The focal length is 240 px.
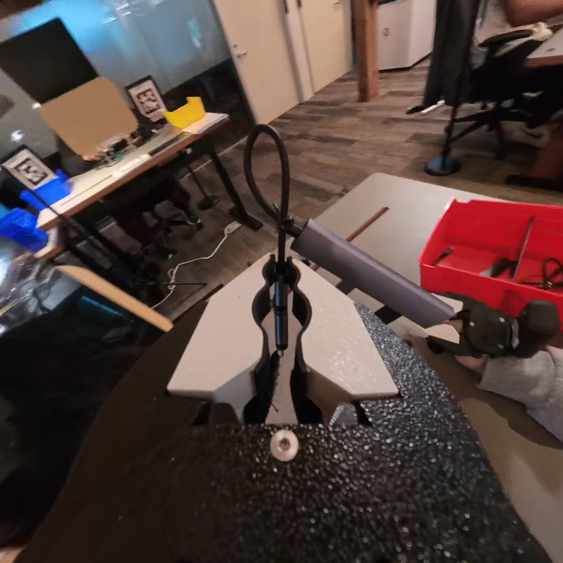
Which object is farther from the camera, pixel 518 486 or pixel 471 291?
pixel 471 291

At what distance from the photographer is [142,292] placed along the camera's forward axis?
6.119ft

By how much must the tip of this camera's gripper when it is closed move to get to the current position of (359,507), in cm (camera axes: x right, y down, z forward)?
(1.4, 5.5, -11.0)

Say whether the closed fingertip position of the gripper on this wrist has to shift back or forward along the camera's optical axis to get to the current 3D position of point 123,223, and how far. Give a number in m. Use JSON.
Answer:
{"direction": "forward", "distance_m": 1.693}

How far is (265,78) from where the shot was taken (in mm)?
3542

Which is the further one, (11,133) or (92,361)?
(11,133)

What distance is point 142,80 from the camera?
6.388 ft

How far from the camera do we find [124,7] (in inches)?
96.99

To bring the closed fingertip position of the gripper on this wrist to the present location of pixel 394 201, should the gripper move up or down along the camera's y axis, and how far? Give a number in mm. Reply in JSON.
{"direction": "up", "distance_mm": 240}

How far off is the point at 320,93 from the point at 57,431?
5.147 metres

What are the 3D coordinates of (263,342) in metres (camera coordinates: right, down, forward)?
(-0.006, 0.020, 0.078)

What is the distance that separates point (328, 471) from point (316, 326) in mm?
44

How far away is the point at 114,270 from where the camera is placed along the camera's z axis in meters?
1.875

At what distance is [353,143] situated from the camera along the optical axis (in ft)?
8.459

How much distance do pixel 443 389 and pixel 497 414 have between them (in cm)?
45.8

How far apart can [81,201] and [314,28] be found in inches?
172.72

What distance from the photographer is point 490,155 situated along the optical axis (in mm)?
1785

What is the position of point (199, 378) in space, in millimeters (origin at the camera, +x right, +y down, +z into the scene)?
(-23, 27, 67)

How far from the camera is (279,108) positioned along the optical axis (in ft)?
12.681

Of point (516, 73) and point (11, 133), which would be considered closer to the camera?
point (516, 73)

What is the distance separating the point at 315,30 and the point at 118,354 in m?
5.125

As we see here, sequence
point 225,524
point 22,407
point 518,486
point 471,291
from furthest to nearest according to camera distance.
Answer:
1. point 471,291
2. point 518,486
3. point 22,407
4. point 225,524

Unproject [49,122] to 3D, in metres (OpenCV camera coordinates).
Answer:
(-1.048, -0.719, 1.069)

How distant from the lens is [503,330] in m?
0.342

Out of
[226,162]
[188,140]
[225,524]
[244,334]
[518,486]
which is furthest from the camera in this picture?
[226,162]

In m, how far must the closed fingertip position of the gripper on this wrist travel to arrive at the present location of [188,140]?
1.587

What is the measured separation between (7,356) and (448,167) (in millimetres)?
2404
